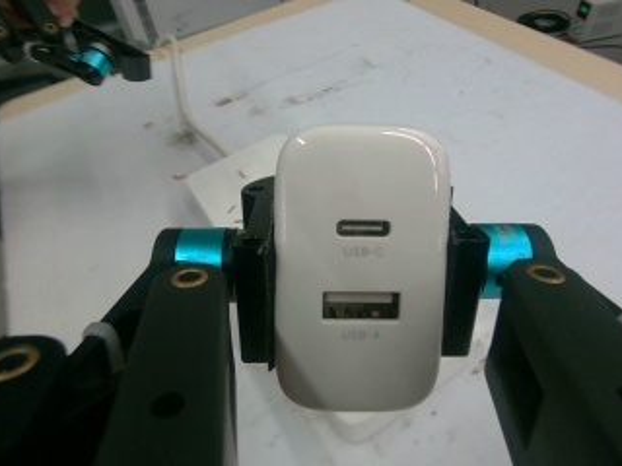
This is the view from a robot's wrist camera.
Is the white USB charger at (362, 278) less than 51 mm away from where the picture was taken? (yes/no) no
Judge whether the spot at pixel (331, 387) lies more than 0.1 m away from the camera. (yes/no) no
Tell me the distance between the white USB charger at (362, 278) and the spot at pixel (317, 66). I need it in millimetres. ~421 mm
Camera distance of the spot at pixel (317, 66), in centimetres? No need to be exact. 46 cm, roughly.
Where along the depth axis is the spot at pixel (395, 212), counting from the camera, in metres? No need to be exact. It's about 0.08 m away.
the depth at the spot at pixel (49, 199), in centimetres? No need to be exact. Approximately 37 cm.
